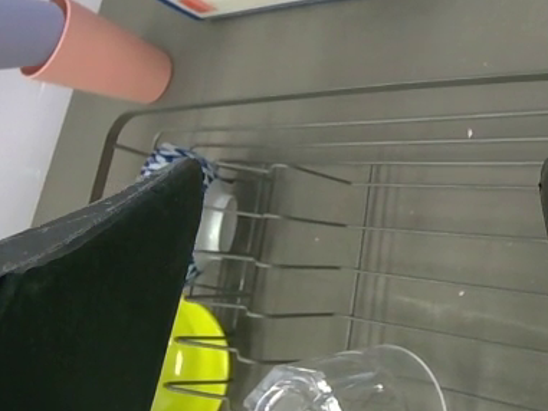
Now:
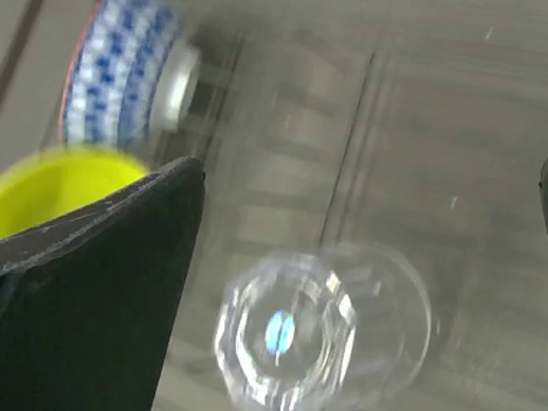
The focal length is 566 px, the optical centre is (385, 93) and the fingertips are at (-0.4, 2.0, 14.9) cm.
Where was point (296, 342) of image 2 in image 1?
out of view
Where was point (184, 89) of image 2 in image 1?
[221, 222]
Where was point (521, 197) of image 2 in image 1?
[520, 279]
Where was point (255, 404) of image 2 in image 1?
out of view
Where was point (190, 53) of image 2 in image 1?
[224, 190]
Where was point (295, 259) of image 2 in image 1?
[295, 370]
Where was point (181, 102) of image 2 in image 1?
[220, 234]
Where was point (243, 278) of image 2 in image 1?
[259, 387]
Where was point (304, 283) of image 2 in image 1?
[303, 391]
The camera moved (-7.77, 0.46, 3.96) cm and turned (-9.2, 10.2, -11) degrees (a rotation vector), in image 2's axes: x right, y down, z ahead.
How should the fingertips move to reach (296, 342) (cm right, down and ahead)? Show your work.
Match in image 1: out of view, so can't triangulate
Depth by eye ≈ 23.3 cm
Right of the camera = (x - centre x) × depth / focal length = (296 - 385) × 23.3 / 566 = -3.7 cm
Down from the camera = (y - centre y) × depth / focal length = (342 - 93) × 23.3 / 566 = 10.3 cm
From the fingertips = (right, down, depth) - fingertips = (-3.7, 10.3, 23.3) - (-0.4, 2.0, 14.9) = (-3.3, 8.3, 8.4) cm
If I closed now, would that point be between the fingertips? no
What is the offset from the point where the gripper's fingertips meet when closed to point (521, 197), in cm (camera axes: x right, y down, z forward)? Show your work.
Match in image 1: (520, 279)
Lens distortion: small
Corrected for the turn = (520, 279) rotated by (9.2, -10.2, 11) degrees = (387, 192)
Parallax in x = 387 - 521 = -134 px
Pixels from centre = 387 - 385 = 2 px
Depth = (focal length × move right - pixels from centre × move ahead) / parallax = (566 × (-7.77) - 2 × 3.96) / (-134) = (-4397.82 - 7.92) / (-134) = -4405.74 / (-134) = 32.9 cm
Right of the camera = (x - centre x) × depth / focal length = (521 - 385) × 32.9 / 566 = 7.9 cm
Down from the camera = (y - centre y) × depth / focal length = (197 - 93) × 32.9 / 566 = 6.0 cm
From the fingertips = (right, down, depth) - fingertips = (7.9, 6.0, 32.9) - (-0.4, 2.0, 14.9) = (8.3, 4.0, 18.0) cm
If I closed now, would that point be between the fingertips? no
